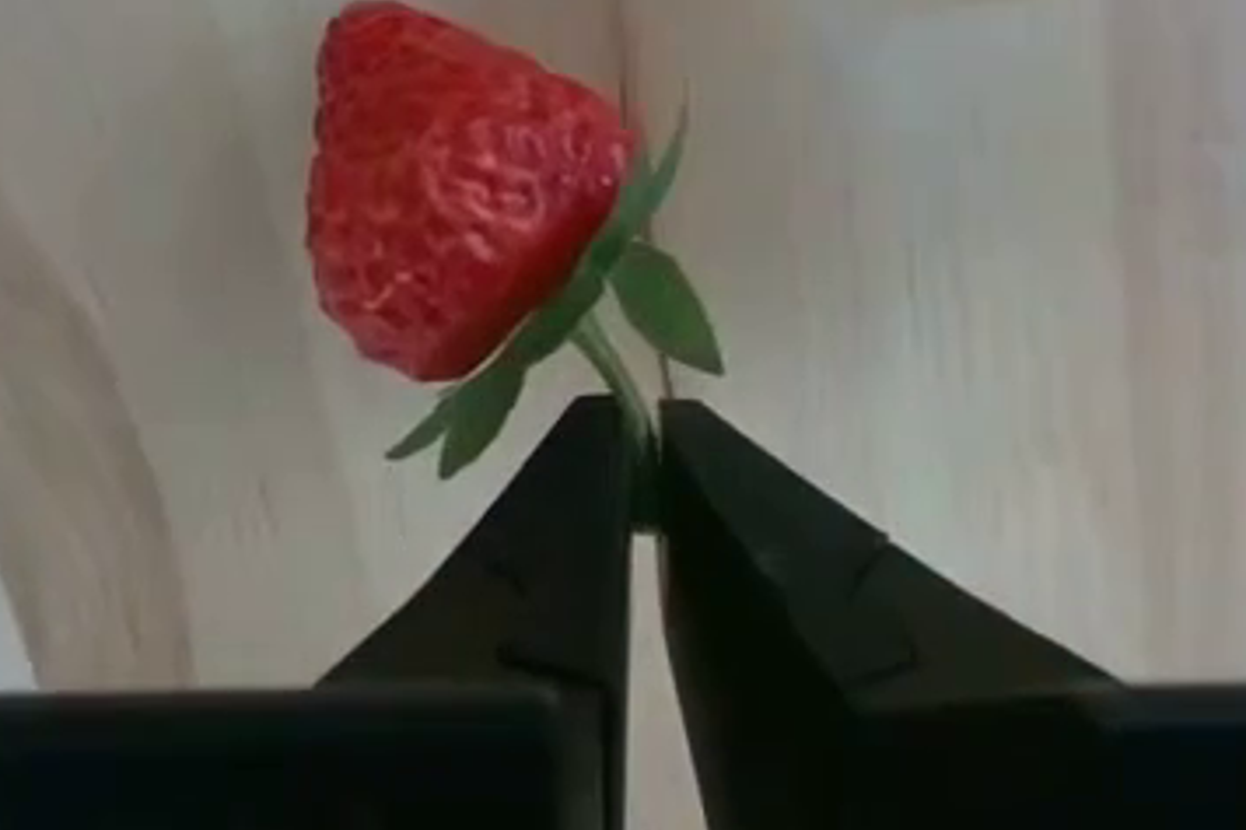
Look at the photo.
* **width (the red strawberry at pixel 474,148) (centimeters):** 2.9
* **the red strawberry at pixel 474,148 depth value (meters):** 0.108
